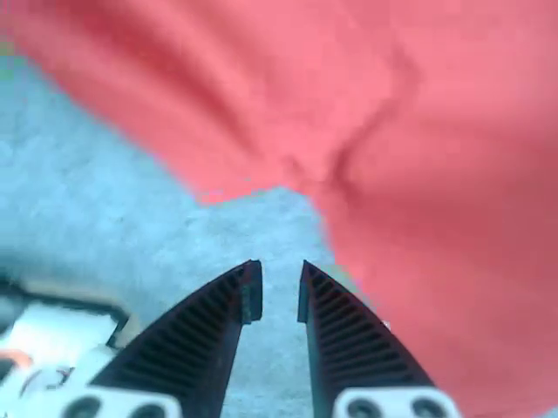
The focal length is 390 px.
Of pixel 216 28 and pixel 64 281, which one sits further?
pixel 64 281

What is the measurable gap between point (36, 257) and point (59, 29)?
13.0cm

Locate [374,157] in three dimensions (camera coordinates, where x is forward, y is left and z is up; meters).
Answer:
(0.157, -0.035, 0.021)

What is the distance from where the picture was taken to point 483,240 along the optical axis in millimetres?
171

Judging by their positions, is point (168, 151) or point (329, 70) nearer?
point (329, 70)

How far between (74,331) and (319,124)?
0.189 metres

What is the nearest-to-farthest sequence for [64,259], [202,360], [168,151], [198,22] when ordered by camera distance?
1. [202,360]
2. [198,22]
3. [168,151]
4. [64,259]

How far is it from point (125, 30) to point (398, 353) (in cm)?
14.1

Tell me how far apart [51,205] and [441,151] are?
0.183m

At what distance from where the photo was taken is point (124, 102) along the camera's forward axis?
160 mm

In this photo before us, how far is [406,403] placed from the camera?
7.3cm

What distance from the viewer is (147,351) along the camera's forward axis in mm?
88

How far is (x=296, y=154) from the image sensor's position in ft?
0.530

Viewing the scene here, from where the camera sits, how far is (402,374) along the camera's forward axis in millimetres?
84

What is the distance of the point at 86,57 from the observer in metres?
0.152

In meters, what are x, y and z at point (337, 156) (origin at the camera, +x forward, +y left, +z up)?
(0.159, -0.021, 0.022)

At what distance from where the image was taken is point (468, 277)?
183 mm

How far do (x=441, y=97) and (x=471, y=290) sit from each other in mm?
97

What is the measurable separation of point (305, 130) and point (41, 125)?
4.53 inches

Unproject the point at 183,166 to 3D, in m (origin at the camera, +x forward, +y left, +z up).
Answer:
(0.173, 0.045, 0.019)

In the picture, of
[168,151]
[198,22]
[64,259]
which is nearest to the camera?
[198,22]

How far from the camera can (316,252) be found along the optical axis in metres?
0.189
